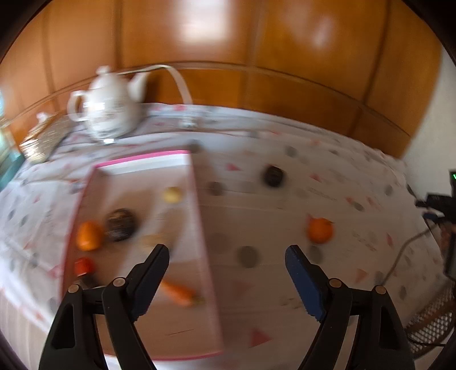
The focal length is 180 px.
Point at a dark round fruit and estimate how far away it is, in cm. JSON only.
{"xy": [121, 225], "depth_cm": 19.1}
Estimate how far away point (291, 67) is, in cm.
34.3
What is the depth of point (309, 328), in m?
0.151
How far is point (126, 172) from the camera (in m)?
0.283
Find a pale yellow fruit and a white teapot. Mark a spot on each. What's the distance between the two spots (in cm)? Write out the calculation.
Pale yellow fruit: pixel (172, 194), depth ≈ 23.6 cm
White teapot: pixel (110, 107), depth ≈ 29.3 cm
Difference across the image ≈ 27.8 cm
Depth difference = 29.3 - 23.6 = 5.7 cm
Distance = √(difference across the image² + depth difference²) = √(27.8² + 5.7²) = 28.4 cm
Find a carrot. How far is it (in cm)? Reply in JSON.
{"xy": [178, 292], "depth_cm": 16.0}
